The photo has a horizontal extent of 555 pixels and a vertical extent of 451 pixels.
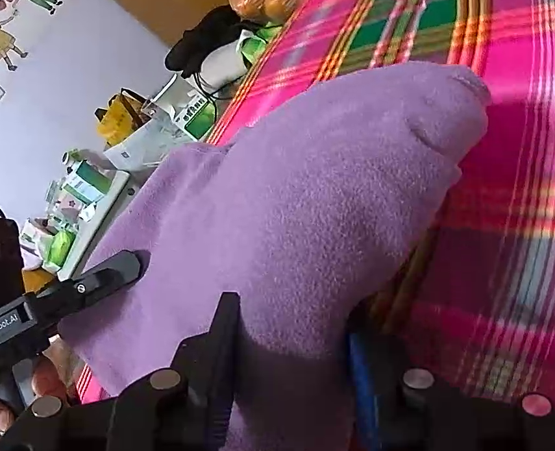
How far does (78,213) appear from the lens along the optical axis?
4.180ft

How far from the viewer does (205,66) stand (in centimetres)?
91.8

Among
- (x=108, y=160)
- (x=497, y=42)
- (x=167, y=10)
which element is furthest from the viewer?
(x=108, y=160)

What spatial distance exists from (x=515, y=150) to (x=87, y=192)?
4.143 ft

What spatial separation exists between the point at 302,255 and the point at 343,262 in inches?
0.46

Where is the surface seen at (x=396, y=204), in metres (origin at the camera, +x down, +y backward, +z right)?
(-0.006, -0.107, 0.033)

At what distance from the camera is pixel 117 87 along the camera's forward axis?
1.547 metres

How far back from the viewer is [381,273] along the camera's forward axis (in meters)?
0.107

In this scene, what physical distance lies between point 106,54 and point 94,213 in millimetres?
779

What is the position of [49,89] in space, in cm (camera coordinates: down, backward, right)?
(-54.3, -137.9, -95.0)

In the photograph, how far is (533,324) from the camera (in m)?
0.122

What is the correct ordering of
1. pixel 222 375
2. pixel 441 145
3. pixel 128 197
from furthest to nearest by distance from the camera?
pixel 128 197
pixel 441 145
pixel 222 375

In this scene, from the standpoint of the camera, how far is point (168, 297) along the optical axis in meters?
0.174

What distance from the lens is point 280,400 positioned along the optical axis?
0.097m

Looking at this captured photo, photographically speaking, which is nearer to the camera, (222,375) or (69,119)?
(222,375)

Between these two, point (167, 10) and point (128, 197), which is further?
point (167, 10)

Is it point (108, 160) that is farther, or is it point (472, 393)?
point (108, 160)

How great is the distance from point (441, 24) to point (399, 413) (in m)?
0.279

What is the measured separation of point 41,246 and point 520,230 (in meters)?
1.323

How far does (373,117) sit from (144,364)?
141mm

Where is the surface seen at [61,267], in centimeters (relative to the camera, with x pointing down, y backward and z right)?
(14.4, -114.1, -69.0)

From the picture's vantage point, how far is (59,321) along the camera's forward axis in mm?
197

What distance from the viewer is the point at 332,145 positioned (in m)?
0.126
